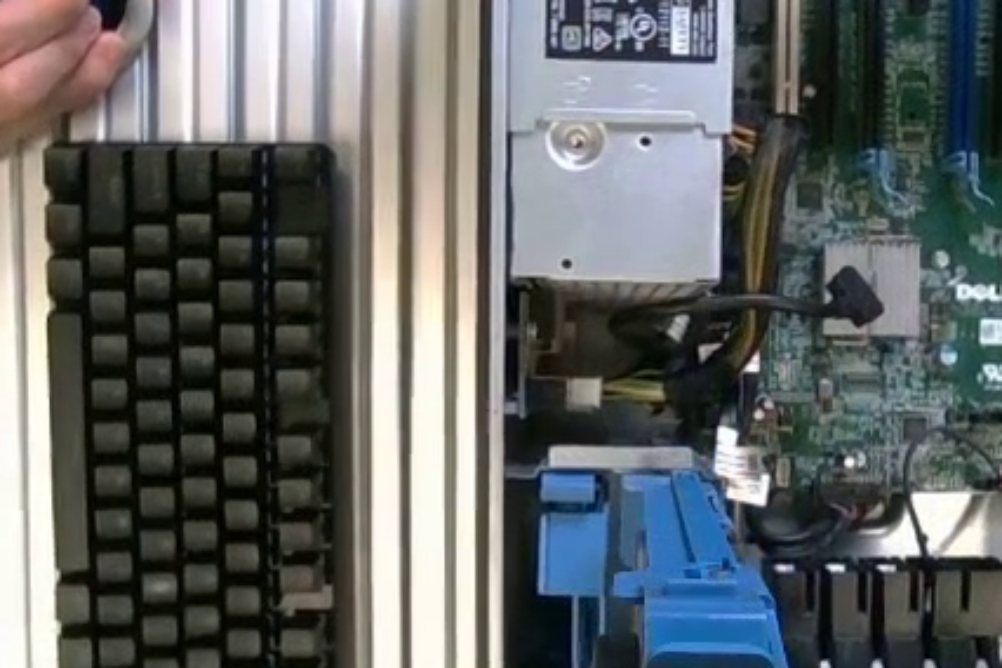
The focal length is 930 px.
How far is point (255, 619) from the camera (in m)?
0.413
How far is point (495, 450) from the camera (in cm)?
27.3
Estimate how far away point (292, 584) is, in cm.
41.0
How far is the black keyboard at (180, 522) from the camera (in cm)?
40.9
